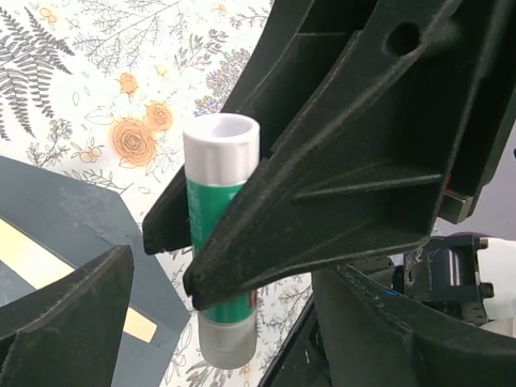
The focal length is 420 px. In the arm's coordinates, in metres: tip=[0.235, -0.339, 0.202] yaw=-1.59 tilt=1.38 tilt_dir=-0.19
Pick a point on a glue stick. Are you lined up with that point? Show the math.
Glue stick: at (219, 141)
Where the gripper would land if lowered straight down: (220, 257)
Offset right in the image ~ -0.040 m
Offset up in the image ~ 0.007 m
Image right, in the arm's axes = (cos(yaw), sin(yaw)) = (cos(-1.59), sin(-1.59)) = (-0.019, -1.000)
Image up, in the arm's axes = (-sin(yaw), cos(yaw)) = (1.000, -0.019)
Move = offset right * image right + offset up * image up = -0.040 * (-0.019, -1.000) + 0.007 * (1.000, -0.019) = (0.008, 0.040) m
Target = tip + move = (0.235, -0.339) + (0.008, 0.040) = (0.243, -0.299) m
Distance to move = sqrt(0.008**2 + 0.040**2) = 0.041 m
Lined up (within 0.02 m)? 0.041 >= 0.02, so no
